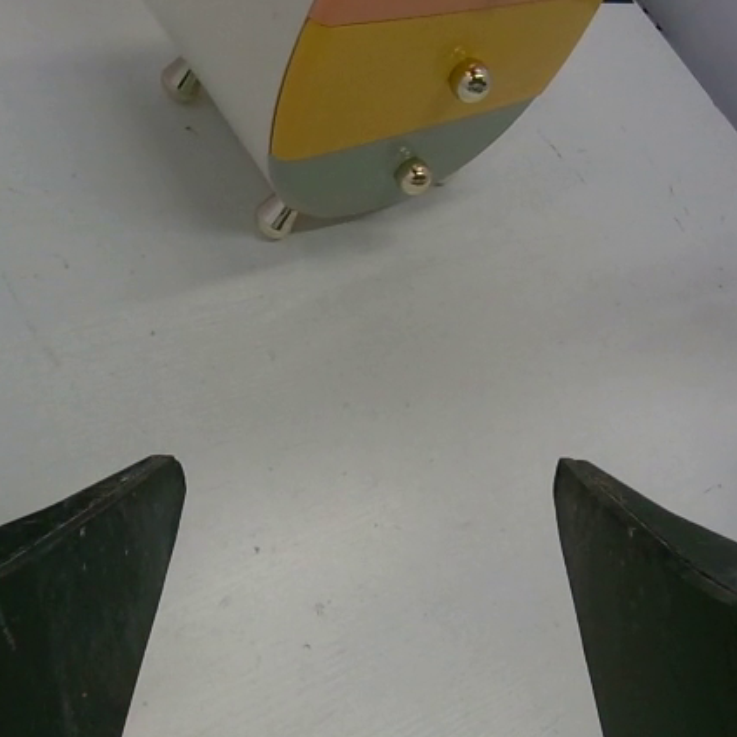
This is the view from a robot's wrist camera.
[request] What is the depth gap between the gripper fingertips and the brass knob at (469, 81), along the approach direction only? Answer in cm.
[reply] Approx. 27.8 cm
[request] How big is the sideways gap from the hand to the brass knob at (469, 81), and which way? Answer in cm.
[reply] Right 4.6 cm
